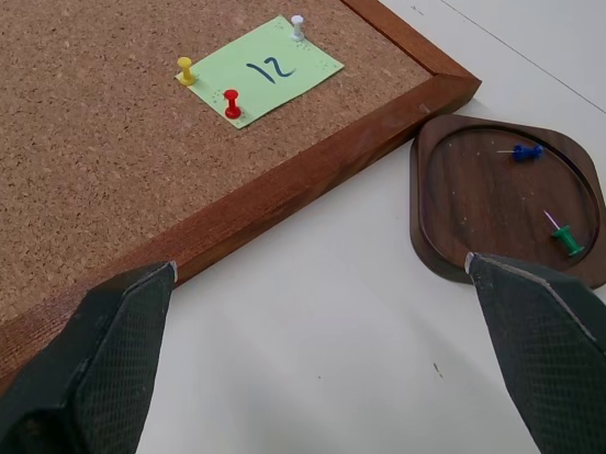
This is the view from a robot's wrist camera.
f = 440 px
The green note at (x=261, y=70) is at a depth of 22 cm.
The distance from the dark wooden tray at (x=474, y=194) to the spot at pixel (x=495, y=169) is 2 cm.
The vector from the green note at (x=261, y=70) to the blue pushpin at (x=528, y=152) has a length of 14 cm.
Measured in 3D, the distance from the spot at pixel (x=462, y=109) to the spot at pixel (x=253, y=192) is 13 cm.
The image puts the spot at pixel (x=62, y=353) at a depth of 6 cm.
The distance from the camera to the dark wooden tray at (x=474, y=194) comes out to 20 cm.
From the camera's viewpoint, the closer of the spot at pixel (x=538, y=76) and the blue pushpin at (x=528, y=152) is the blue pushpin at (x=528, y=152).
